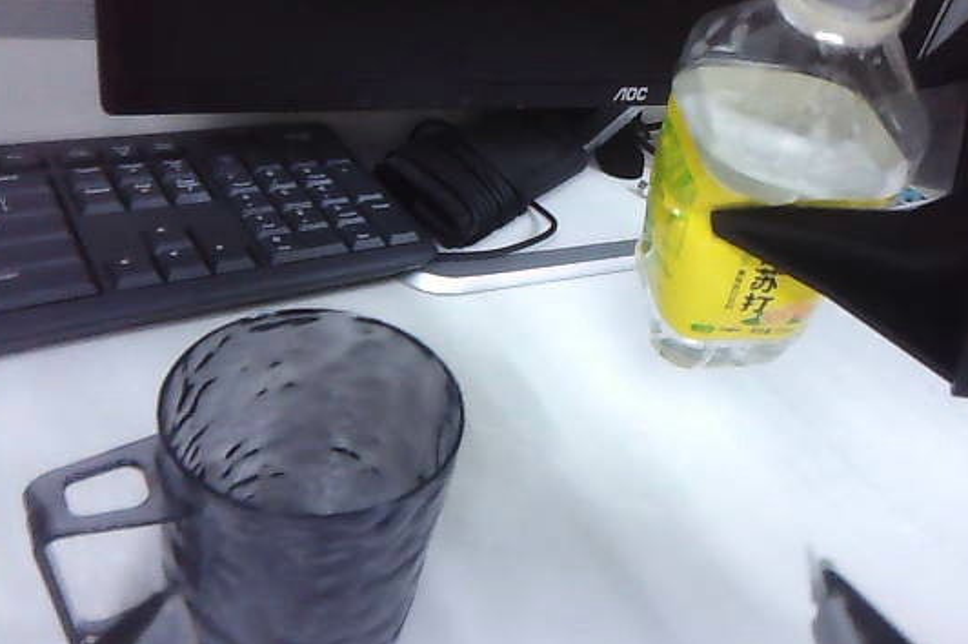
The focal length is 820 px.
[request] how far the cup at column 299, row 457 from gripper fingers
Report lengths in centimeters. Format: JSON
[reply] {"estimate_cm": 14.8}
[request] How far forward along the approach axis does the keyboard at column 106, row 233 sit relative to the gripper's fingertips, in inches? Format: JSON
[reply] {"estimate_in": 10.0}
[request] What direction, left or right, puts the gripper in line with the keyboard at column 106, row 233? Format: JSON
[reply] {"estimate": "left"}
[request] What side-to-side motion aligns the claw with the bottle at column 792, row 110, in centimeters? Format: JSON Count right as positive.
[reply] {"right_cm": 6.4}
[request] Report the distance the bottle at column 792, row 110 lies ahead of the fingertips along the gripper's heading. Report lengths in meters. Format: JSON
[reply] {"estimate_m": 0.146}
